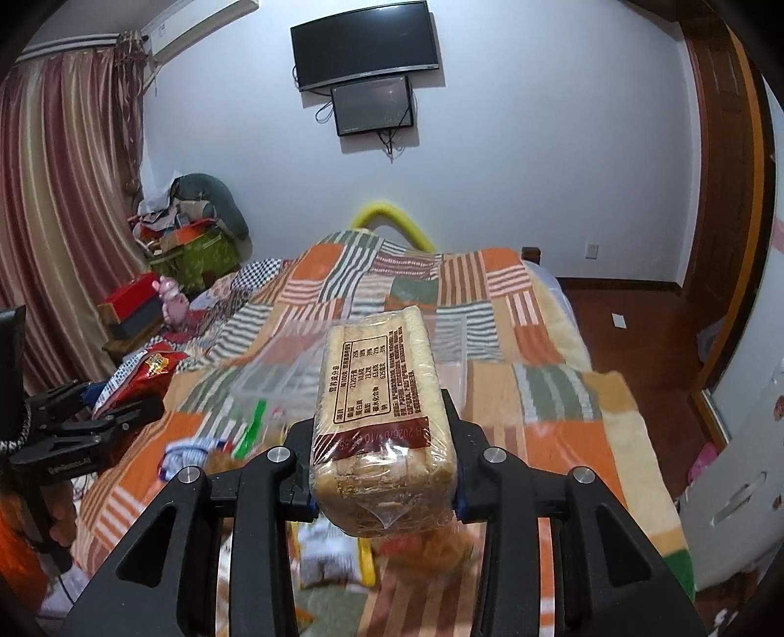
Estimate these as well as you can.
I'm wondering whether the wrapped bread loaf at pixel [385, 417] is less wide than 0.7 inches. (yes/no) No
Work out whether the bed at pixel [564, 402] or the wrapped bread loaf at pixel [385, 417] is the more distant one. Looks like the bed.
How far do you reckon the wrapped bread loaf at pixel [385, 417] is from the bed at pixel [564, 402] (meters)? My estimate is 0.285 meters.
